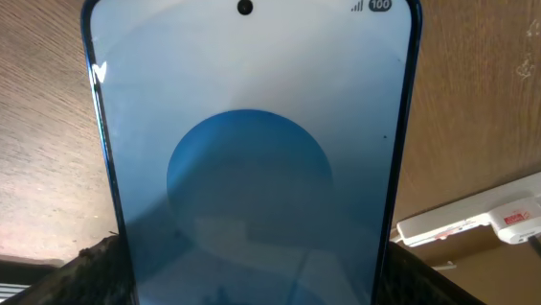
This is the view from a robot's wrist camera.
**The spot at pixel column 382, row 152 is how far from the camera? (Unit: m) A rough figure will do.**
The depth is 0.08 m.

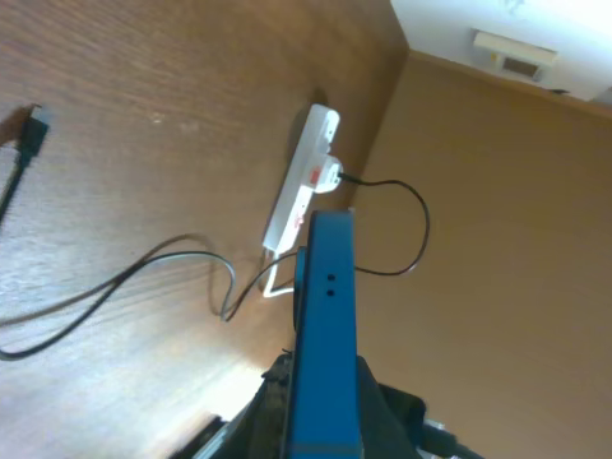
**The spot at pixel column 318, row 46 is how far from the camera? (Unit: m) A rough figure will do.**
The depth is 0.49 m.

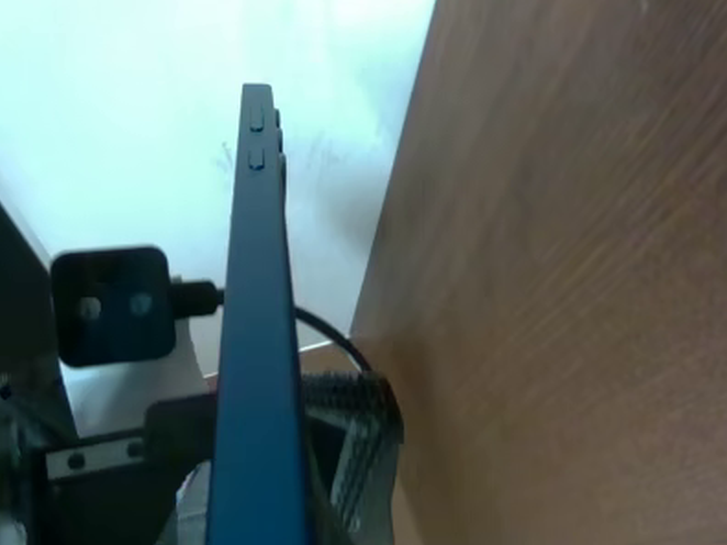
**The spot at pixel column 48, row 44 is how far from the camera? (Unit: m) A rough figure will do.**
The depth is 0.38 m.

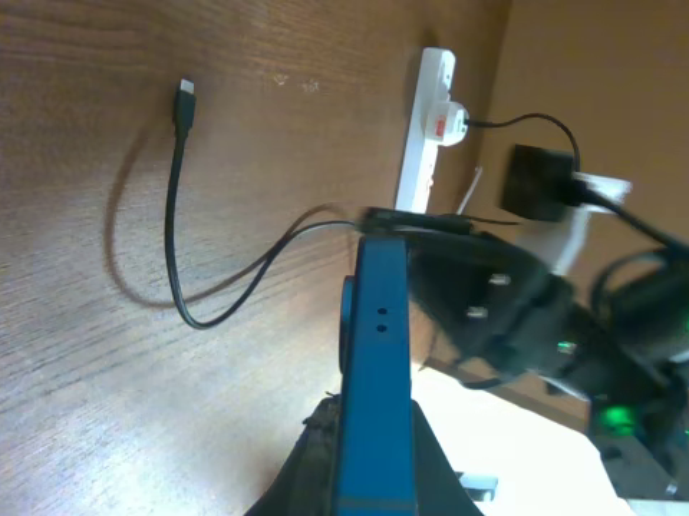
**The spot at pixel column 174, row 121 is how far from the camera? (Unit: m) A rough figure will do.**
The depth is 0.26 m.

